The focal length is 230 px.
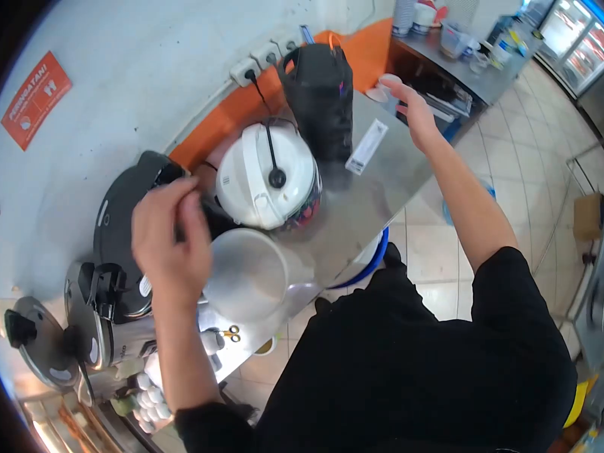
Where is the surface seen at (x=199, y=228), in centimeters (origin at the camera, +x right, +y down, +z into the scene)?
(-10.3, 0.2, 21.8)

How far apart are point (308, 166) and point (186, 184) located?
35.7cm

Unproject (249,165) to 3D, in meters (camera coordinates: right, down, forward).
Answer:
(-0.119, -0.135, 0.499)

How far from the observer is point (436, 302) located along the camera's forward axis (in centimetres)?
136.3

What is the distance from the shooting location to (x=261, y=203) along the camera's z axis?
49.5cm

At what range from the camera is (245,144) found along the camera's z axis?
513 millimetres

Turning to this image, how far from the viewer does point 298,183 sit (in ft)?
1.702

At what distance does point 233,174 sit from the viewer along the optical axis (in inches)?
21.21

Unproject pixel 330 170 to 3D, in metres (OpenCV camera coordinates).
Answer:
(0.108, -0.216, 0.877)

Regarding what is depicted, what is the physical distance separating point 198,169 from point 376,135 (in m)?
0.673

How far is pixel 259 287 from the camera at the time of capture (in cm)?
58.5

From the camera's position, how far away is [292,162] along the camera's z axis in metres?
0.511

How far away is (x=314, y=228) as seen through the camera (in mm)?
924

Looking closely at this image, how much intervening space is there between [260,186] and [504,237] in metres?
0.479

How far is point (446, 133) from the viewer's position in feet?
3.900
